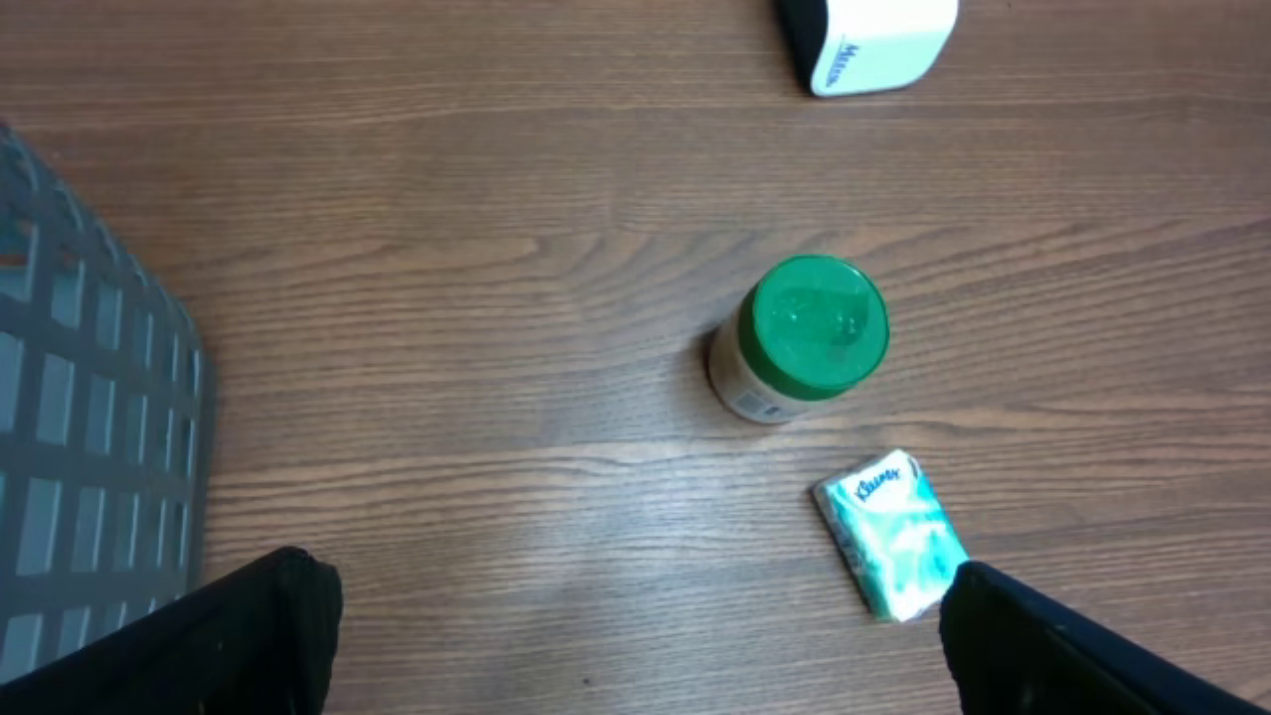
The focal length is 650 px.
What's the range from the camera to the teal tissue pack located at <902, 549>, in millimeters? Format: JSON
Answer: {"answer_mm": 323}
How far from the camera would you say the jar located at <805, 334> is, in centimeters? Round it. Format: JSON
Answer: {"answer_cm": 29}
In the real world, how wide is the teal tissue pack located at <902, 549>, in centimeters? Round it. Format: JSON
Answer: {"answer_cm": 5}
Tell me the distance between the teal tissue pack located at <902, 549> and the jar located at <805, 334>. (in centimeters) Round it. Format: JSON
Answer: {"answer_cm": 13}
